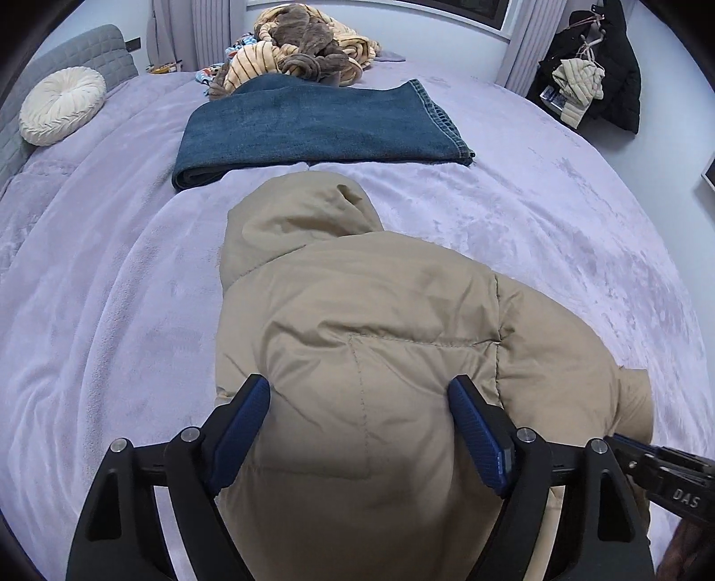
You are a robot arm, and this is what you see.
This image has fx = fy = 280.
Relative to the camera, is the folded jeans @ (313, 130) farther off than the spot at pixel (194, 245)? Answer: yes
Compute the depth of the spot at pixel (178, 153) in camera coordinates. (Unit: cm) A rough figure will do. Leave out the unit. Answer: 27
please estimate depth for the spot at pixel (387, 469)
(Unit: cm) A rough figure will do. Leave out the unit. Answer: 10
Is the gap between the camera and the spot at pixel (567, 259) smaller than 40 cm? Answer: yes
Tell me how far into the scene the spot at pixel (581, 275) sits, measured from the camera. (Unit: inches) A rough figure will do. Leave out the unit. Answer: 10
